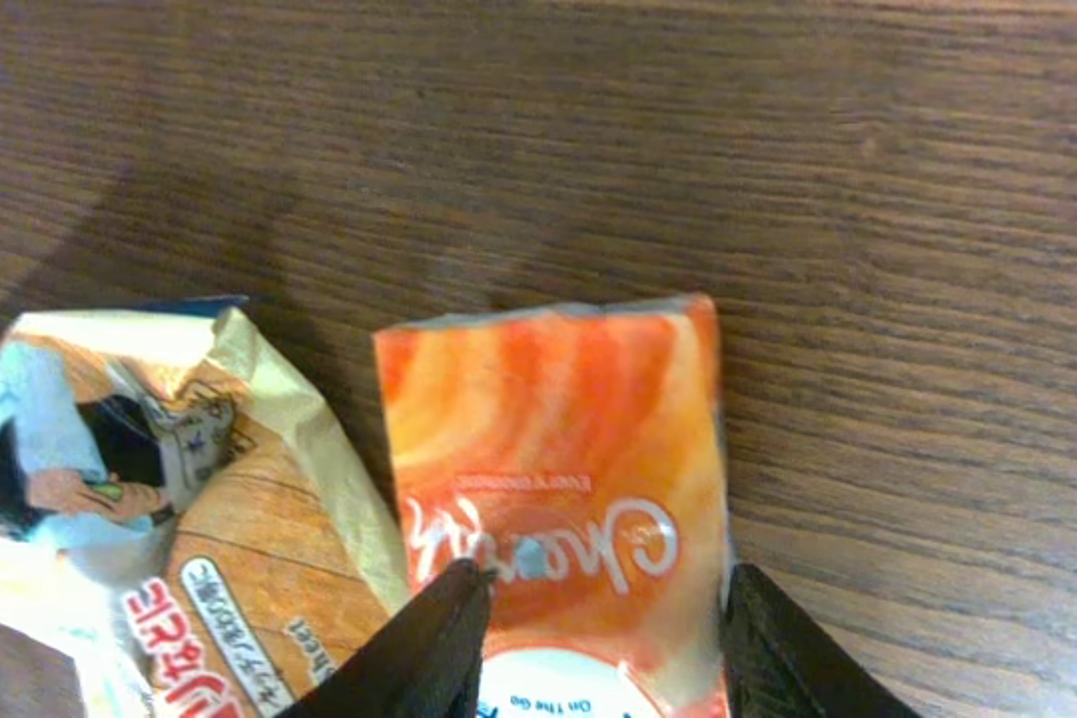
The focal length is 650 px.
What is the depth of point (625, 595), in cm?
9.2
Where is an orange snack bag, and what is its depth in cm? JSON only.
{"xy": [551, 401], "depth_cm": 9.2}
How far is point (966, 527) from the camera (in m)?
0.104
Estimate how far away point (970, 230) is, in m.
0.099
